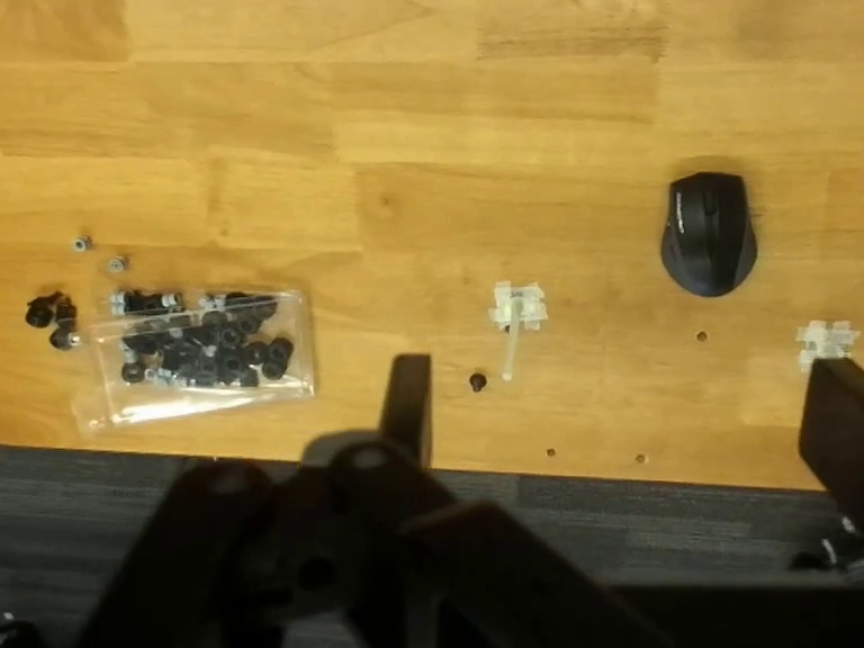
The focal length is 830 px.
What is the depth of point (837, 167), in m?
0.615
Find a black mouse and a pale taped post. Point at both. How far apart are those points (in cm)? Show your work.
Black mouse: at (710, 230), depth ≈ 62.7 cm
Pale taped post: at (826, 338), depth ≈ 67.7 cm
Difference in the image plane ≈ 13.8 cm
Depth difference = 67.7 - 62.7 = 5.0 cm
Distance = sqrt(difference in the image plane^2 + depth difference^2) = sqrt(13.8^2 + 5.0^2) = 14.7 cm
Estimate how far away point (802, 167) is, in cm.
61.8
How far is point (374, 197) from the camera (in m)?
0.673
